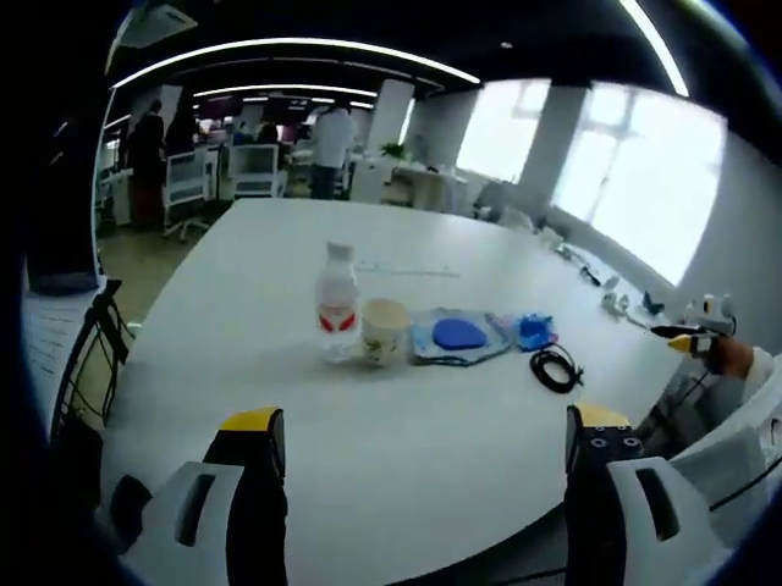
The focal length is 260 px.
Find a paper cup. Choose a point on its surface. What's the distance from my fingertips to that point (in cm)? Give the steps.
Where the fingertips would meet: at (411, 401), depth ~ 12.4 cm
Paper cup: at (384, 316), depth ~ 35.5 cm
Forward = object depth - fingertip depth = 35.5 - 12.4 = 23.1 cm
Right of the fingertips ~ -4.2 cm
Down from the fingertips ~ -3.0 cm
Straight-line distance = sqrt(forward**2 + right**2 + down**2) = sqrt(23.1**2 + (-4.2)**2 + (-3.0)**2) = 23.7 cm
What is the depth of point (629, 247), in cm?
173.2
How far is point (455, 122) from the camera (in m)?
4.05
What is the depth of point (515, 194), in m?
2.28
